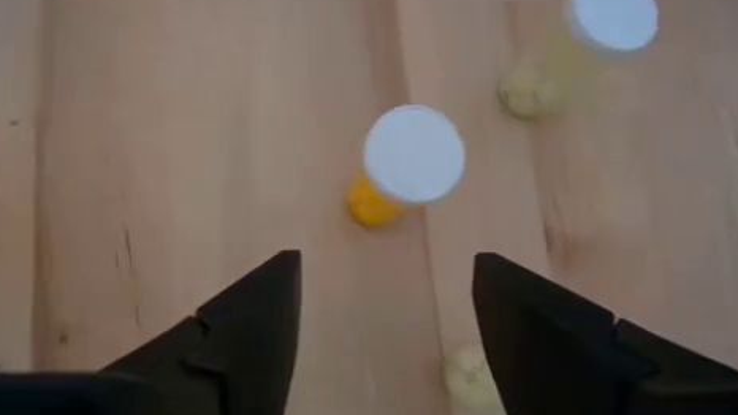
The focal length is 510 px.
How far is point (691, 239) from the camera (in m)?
0.214
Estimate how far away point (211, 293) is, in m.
0.184
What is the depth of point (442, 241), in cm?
19.9
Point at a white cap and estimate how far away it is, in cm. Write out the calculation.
Pixel: (415, 156)
Edge pixels: (365, 154), (464, 154)
Size in pixels = 464 - 365 = 99 px
True size: about 2.8 cm
Distance from the camera = focal length * true size / size in pixels = 510 * 2.8 / 99 = 14.4 cm
